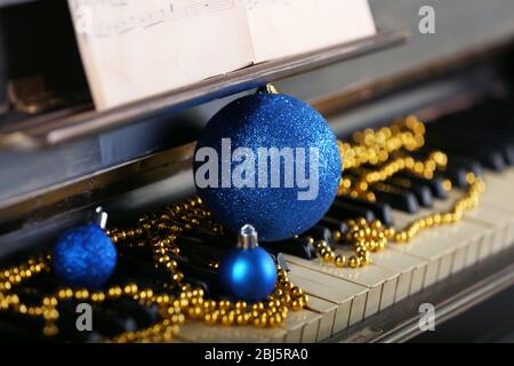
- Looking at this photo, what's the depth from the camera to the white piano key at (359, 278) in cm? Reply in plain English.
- That's 77.9 cm.
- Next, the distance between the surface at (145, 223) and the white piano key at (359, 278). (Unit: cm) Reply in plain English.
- It's about 12.4 cm.
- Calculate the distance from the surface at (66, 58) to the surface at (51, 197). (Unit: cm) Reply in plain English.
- About 7.5 cm apart.
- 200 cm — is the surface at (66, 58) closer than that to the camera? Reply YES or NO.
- YES
